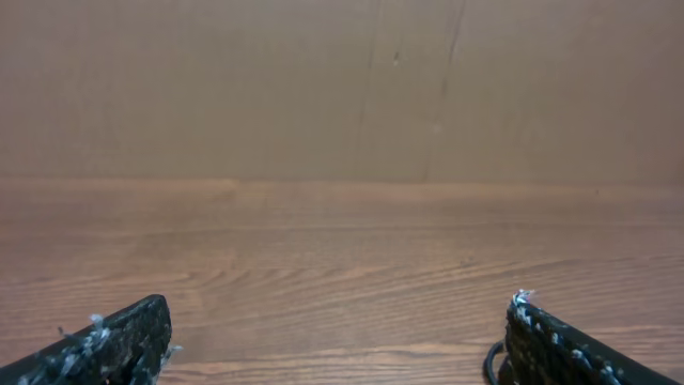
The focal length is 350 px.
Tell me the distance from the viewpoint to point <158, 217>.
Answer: 0.510 m.
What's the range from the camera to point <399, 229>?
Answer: 0.539 m.
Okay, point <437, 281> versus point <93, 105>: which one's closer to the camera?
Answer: Point <437, 281>.
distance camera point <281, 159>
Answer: 0.640 m.
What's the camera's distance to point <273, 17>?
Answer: 0.531 m.
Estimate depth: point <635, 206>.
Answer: 0.685 m.
